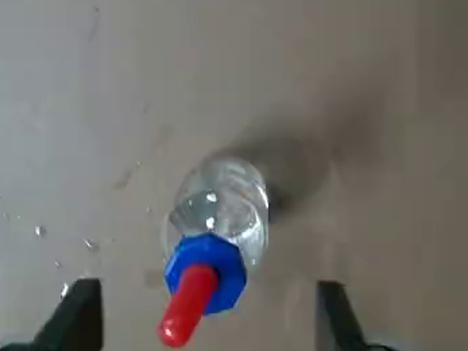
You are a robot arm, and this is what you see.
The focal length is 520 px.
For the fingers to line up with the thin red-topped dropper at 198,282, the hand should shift 0.9 centimeters to the left.
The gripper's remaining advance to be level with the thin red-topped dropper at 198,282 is 5.4 centimeters.
